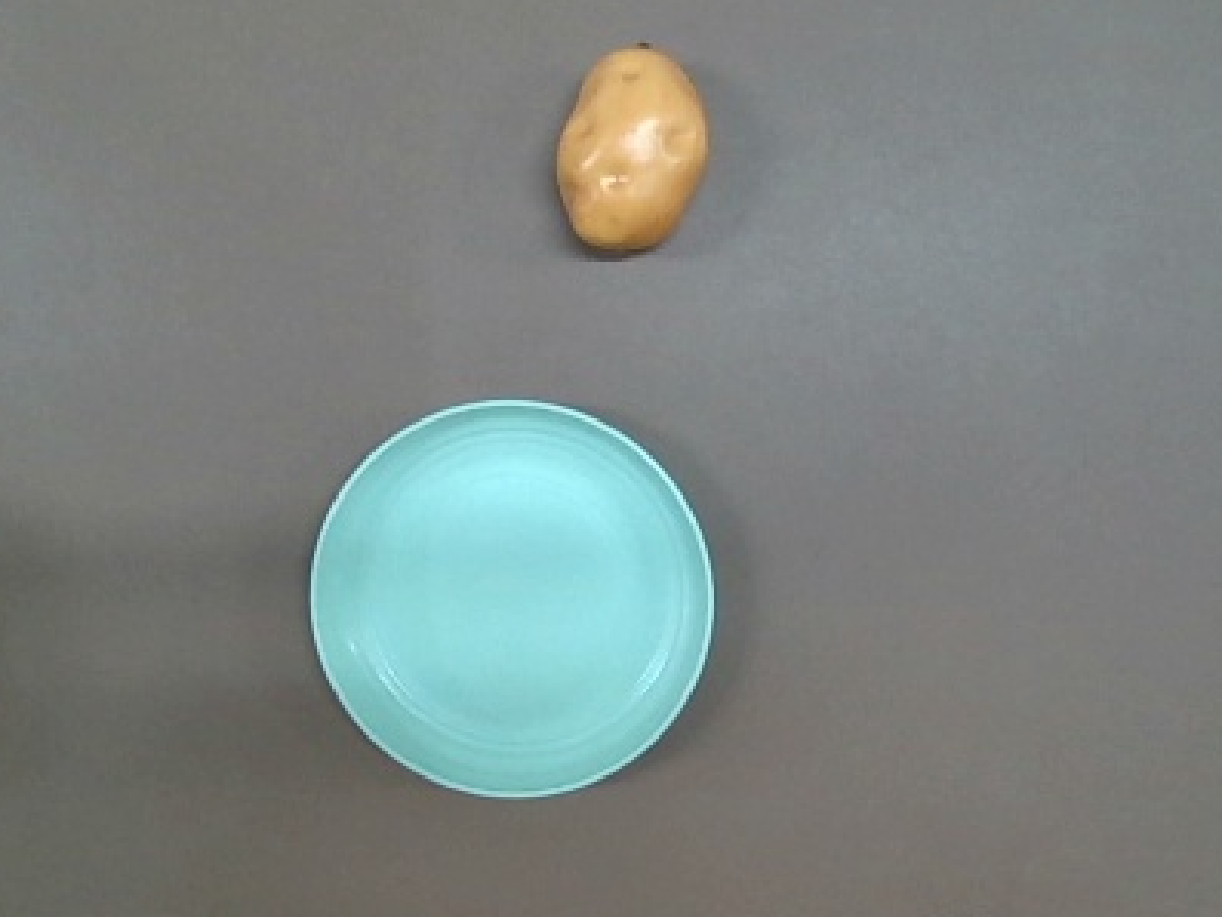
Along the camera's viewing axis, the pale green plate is 59 centimetres out.
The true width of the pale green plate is 20 centimetres.
